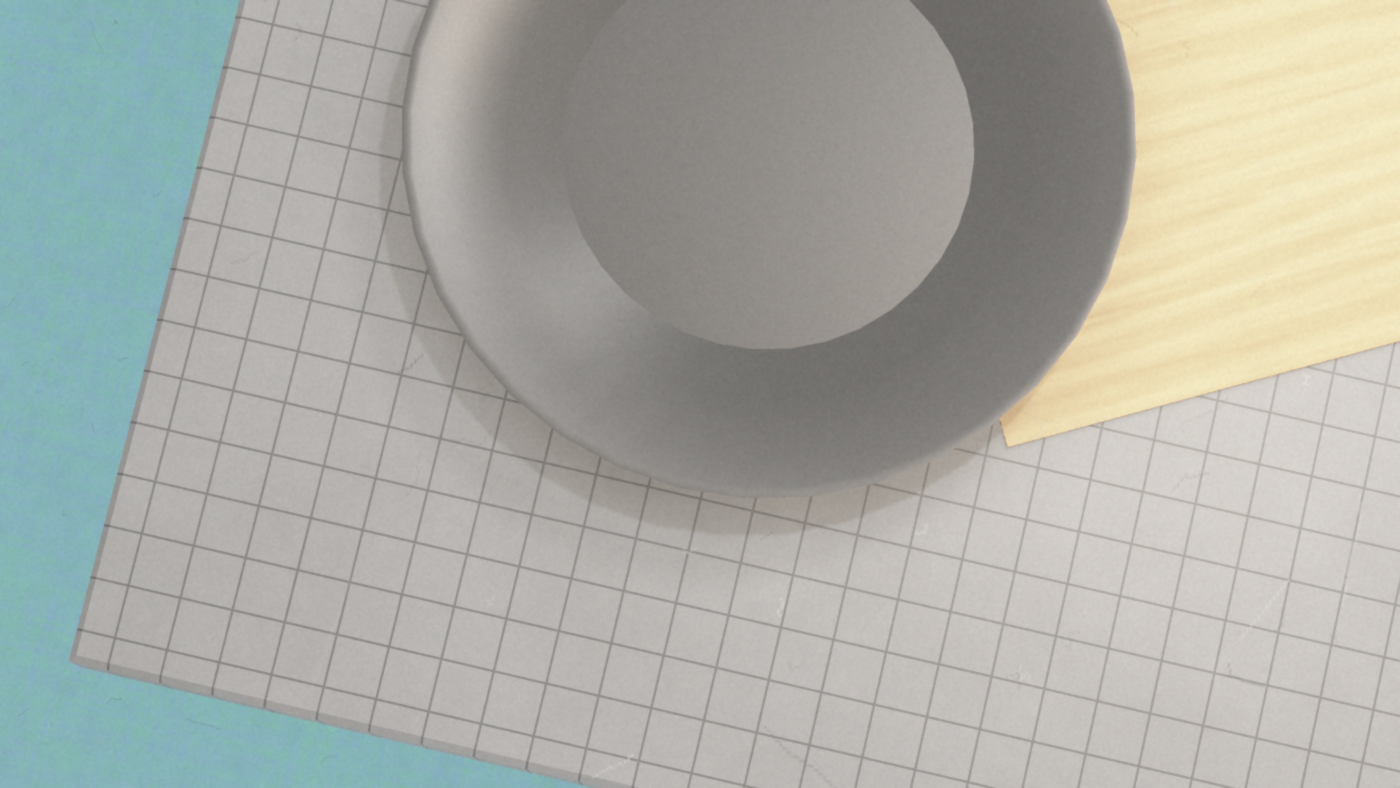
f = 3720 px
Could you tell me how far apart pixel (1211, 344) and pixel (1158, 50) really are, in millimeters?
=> roughly 82 millimetres
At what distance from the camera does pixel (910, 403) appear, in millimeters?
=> roughly 988 millimetres
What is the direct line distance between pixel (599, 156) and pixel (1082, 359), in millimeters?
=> roughly 142 millimetres
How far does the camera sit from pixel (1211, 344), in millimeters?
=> roughly 1004 millimetres
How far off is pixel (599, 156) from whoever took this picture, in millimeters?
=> roughly 1009 millimetres
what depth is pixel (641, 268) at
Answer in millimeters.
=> roughly 1004 millimetres
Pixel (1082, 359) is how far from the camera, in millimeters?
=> roughly 1004 millimetres
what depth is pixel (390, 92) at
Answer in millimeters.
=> roughly 1018 millimetres
